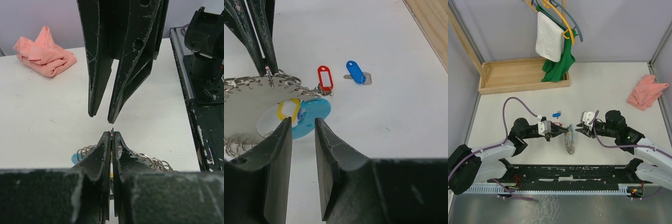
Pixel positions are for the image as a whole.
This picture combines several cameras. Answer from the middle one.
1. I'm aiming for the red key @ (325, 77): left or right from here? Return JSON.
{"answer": "right"}
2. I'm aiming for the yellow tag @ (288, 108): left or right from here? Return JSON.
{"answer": "left"}
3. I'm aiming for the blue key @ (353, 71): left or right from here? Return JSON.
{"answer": "right"}
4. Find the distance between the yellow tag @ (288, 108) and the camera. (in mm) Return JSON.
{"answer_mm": 193}
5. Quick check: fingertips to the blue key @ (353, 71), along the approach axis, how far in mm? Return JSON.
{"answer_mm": 184}
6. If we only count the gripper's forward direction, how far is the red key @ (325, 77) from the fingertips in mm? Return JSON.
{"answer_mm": 168}
